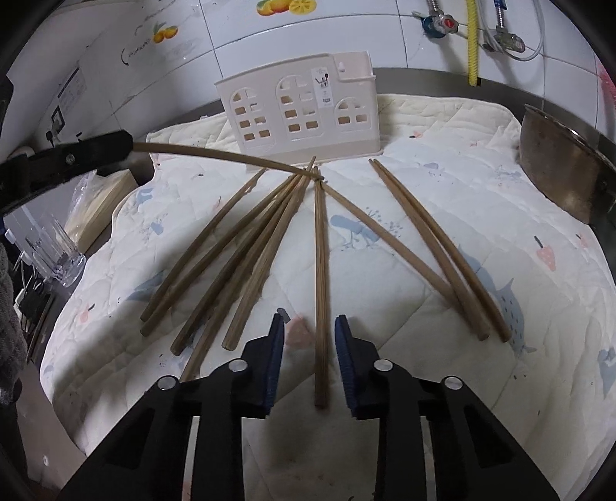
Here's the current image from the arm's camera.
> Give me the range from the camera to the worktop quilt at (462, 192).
20 centimetres
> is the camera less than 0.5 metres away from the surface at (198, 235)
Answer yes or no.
Yes
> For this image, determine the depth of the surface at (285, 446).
9 centimetres
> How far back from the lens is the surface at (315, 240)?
18 centimetres
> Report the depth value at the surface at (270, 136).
27 centimetres
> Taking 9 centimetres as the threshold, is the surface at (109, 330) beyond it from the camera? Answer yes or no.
Yes
